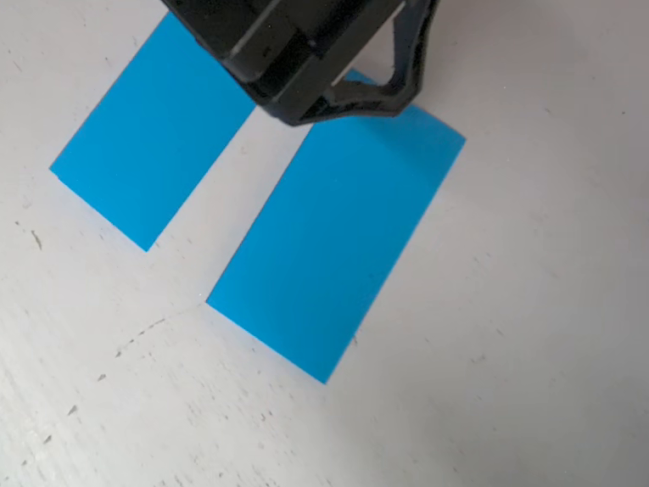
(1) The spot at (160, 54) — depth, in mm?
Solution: It's roughly 273 mm from the lens.
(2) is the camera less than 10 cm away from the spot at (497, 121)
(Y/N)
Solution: N.
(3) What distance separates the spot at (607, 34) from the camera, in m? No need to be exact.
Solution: 0.29 m from the camera.
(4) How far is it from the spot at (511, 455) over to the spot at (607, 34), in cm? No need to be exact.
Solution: About 18 cm.
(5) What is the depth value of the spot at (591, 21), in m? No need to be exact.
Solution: Approximately 0.29 m.
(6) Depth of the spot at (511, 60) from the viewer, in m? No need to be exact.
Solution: 0.29 m from the camera.
